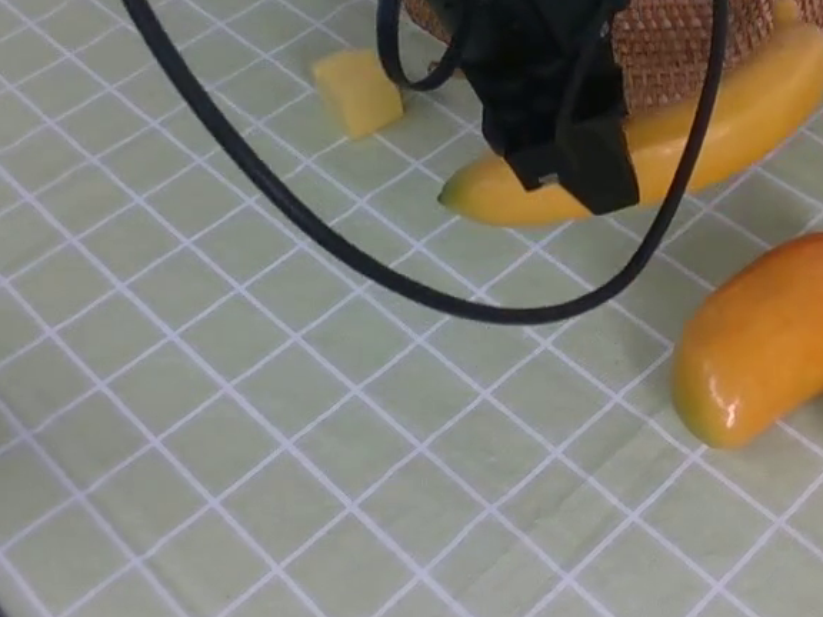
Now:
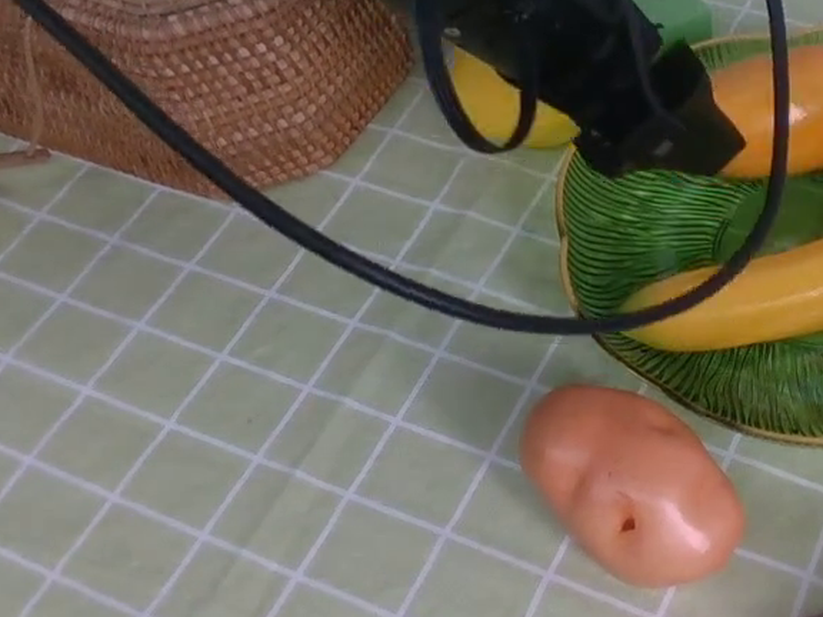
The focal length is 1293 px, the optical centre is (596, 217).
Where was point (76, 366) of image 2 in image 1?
[475, 269]
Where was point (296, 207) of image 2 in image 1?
hidden
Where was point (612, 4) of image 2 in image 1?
moved
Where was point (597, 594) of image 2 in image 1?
out of view
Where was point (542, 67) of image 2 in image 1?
moved
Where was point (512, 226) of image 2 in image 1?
out of view
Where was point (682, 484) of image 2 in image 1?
out of view
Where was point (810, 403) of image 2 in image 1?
out of view
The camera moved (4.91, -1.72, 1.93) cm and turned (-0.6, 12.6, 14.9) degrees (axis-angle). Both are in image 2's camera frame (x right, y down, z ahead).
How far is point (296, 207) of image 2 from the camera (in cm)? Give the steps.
Same point in image 1: hidden, so can't triangulate
Depth ≈ 66.0 cm
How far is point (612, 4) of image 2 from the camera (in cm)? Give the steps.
Same point in image 1: it moved, so can't triangulate
Depth ≈ 44.2 cm
